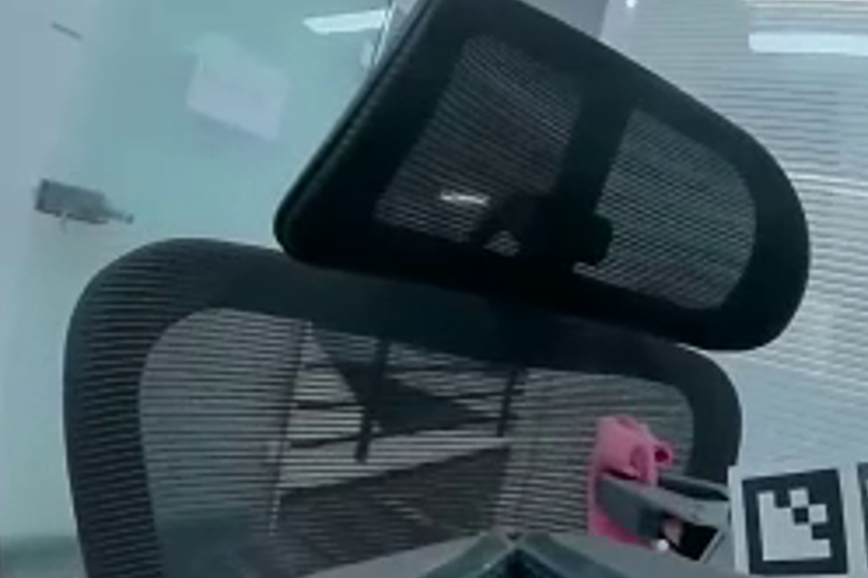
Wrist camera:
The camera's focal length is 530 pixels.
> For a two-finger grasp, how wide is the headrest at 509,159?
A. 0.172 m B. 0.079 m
A
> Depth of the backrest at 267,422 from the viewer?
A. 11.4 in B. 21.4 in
A
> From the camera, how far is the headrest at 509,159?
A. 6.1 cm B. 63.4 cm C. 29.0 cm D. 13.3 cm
C
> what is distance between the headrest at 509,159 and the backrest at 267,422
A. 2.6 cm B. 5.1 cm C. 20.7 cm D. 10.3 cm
C
